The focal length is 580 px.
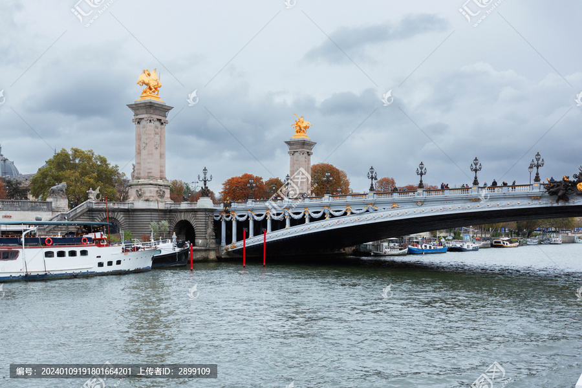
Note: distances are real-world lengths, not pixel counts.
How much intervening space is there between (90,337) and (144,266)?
22.8m

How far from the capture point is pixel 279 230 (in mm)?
51438

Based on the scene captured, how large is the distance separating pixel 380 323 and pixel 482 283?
16146mm

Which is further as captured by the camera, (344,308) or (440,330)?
(344,308)

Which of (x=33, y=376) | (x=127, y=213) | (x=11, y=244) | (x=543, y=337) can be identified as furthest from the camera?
(x=127, y=213)

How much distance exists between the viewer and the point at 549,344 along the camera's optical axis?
19859 millimetres

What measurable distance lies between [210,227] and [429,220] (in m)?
20.9

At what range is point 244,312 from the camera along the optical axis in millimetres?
25641

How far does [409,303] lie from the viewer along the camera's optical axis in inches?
1111

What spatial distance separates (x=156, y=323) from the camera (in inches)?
901

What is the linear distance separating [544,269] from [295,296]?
97.1 feet

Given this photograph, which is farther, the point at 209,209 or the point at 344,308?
the point at 209,209

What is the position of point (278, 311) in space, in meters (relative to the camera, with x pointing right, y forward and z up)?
(-0.56, 25.89, -5.23)

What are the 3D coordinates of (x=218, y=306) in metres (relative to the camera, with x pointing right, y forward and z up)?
(-3.40, 27.12, -5.24)

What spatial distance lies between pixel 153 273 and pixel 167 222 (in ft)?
47.5

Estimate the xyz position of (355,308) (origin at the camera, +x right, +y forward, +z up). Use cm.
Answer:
(297, 2684, -527)

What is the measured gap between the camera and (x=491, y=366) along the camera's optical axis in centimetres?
1739

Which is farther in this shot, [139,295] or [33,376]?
[139,295]

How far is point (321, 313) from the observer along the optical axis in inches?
1010

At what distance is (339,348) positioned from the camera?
64.4 feet

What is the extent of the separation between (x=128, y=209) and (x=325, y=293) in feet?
92.2

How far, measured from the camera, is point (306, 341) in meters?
20.5

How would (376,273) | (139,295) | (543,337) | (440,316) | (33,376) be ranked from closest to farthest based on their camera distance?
(33,376) < (543,337) < (440,316) < (139,295) < (376,273)
